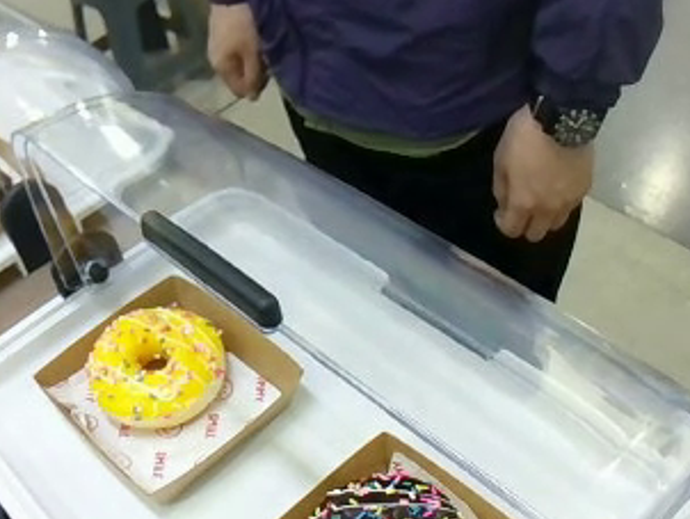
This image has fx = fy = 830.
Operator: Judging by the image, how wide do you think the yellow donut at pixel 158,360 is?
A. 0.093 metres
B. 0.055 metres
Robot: A. 0.093 metres
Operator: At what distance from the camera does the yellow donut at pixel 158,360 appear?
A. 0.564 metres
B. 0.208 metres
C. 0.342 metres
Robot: A. 0.564 metres
